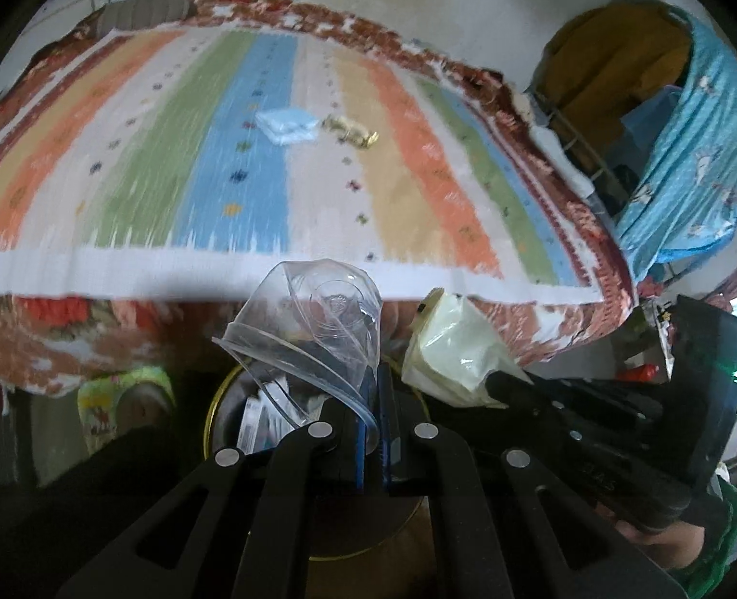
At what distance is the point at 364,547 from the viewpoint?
8.86 inches

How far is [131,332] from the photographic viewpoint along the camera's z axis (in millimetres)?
219

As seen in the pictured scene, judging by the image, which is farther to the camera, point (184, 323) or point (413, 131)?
point (413, 131)

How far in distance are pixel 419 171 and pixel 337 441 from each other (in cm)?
47.2

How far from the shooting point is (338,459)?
0.234 ft

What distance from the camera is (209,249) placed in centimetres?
24.4

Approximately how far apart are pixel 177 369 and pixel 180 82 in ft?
1.59

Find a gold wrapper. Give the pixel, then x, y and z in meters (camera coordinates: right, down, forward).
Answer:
[349,130], at (-0.029, -0.263, 0.406)

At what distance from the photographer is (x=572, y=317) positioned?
50.6 cm

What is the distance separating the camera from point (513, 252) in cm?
46.9

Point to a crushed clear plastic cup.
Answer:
(314, 331)

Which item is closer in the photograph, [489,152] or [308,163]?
[308,163]

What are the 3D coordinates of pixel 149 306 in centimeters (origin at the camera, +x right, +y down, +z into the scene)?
(-19.5, 0.5, 21.0)

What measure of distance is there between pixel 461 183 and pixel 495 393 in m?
0.46

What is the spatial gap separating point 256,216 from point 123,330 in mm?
181

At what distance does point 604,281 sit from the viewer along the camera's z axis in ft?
2.00

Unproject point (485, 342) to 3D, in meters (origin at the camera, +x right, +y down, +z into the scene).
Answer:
(0.075, 0.028, 0.178)

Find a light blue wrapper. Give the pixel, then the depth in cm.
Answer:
[287,124], 35.0 cm

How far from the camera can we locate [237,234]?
263 mm

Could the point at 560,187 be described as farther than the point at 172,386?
Yes
